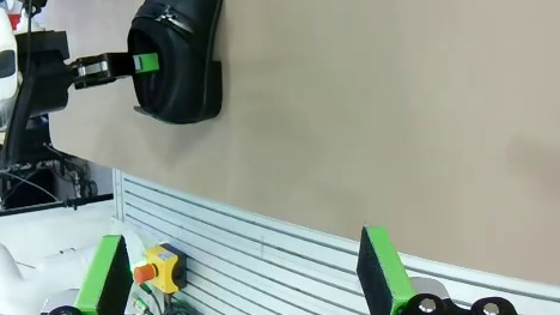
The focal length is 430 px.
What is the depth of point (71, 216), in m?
1.185
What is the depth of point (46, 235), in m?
1.096
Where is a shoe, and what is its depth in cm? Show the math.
Pixel: (174, 24)
Edges: (133, 19), (218, 19)
Size in the image = 218 - 133 = 85 px
Actual size: about 10.3 cm
Depth = focal length * actual size / size in the image = 430 * 10.3 / 85 = 52.1 cm
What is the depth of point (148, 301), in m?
0.906
